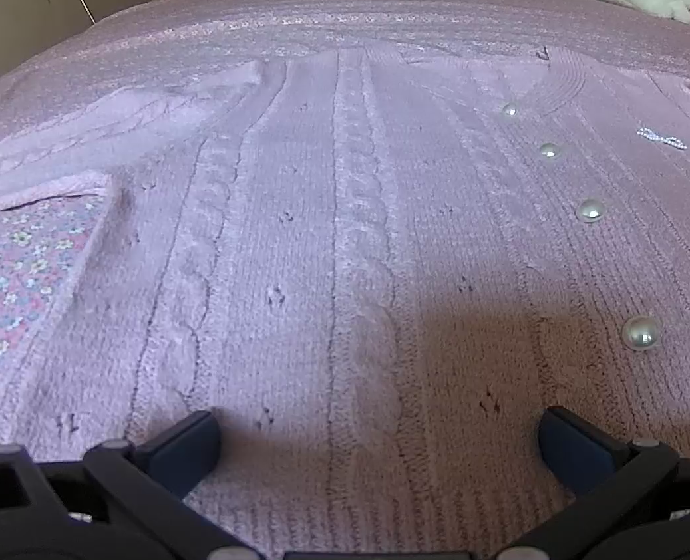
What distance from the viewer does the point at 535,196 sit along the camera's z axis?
0.736 feet

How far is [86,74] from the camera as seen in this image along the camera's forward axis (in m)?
0.504

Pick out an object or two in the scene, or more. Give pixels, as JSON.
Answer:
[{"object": "pink cable-knit cardigan", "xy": [344, 234]}]

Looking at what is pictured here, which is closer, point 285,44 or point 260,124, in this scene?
point 260,124

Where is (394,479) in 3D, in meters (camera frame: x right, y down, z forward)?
(0.013, 0.054, 0.126)

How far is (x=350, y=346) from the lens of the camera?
0.163m

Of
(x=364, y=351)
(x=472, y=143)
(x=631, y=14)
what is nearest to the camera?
(x=364, y=351)

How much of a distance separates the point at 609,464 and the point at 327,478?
74 millimetres

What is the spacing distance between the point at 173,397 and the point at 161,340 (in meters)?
0.027

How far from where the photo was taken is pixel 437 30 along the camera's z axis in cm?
51.0

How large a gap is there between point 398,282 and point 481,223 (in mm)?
54

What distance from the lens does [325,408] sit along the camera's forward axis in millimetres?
146

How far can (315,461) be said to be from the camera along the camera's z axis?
13.2cm

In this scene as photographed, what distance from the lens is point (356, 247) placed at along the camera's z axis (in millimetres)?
201

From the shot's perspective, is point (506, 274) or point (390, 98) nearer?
point (506, 274)

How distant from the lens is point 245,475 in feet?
0.428

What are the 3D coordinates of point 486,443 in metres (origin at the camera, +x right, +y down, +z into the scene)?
(0.040, 0.047, 0.132)

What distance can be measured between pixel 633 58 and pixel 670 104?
159mm
